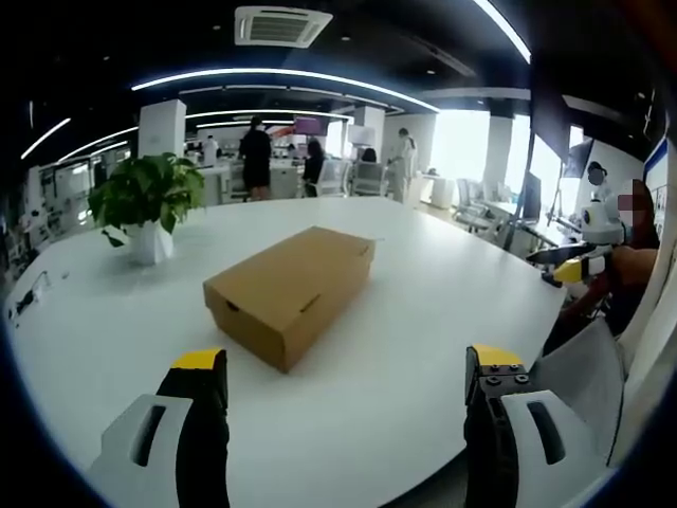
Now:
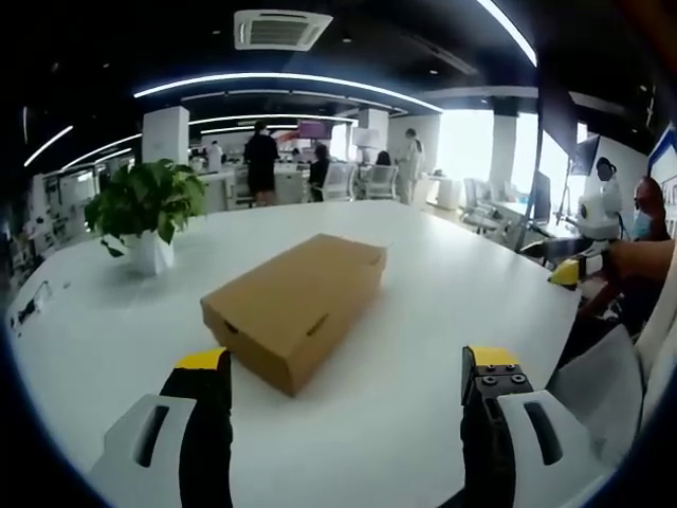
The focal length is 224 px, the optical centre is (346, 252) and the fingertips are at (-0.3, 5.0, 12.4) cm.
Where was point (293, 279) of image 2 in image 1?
[289, 265]
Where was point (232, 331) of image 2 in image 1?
[232, 309]
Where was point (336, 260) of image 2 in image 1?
[329, 250]
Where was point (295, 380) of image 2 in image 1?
[289, 356]
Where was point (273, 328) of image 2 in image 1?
[271, 305]
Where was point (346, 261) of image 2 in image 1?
[338, 251]
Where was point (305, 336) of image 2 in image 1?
[298, 312]
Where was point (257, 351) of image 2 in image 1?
[255, 328]
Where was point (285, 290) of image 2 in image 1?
[281, 274]
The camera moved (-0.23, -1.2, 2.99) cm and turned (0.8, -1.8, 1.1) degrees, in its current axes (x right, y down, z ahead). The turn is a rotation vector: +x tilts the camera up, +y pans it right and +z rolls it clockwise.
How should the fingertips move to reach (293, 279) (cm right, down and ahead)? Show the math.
Same point in image 1: (289, 265)
Lens distortion: small
Corrected for the turn = (289, 265) rotated by (-0.8, 1.8, -1.1) degrees = (297, 269)
Shift in y = 269 − 279 = -10 px
Pixels from centre = 269 − 252 = 17 px
Depth = (focal length × move down − pixels from centre × move ahead) ÷ shift = (224 × (-1.2) − 17 × 2.99) ÷ (-10) = (-268.8 − 50.83) ÷ (-10) = -319.63 ÷ (-10) = 32.0 cm
Right of the camera ≈ -7.8 cm
Down from the camera ≈ 4.0 cm
Offset = (right, down, depth) − fingertips = (-7.8, 4.0, 32.0) − (-0.3, 5.0, 12.4) = (-7.5, -1.0, 19.6) cm
If I closed now, would that point be between the fingertips? no
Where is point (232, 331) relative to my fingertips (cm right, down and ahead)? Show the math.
Same point in image 1: (232, 309)
Lens distortion: too large to triangulate
Depth by eye ≈ 22.3 cm
Right of the camera ≈ -13.2 cm
Down from the camera ≈ 9.2 cm
Offset = (right, down, depth) − fingertips = (-13.2, 9.2, 22.3) − (-0.3, 5.0, 12.4) = (-12.9, 4.2, 9.9) cm
If I closed now, would that point be between the fingertips? no
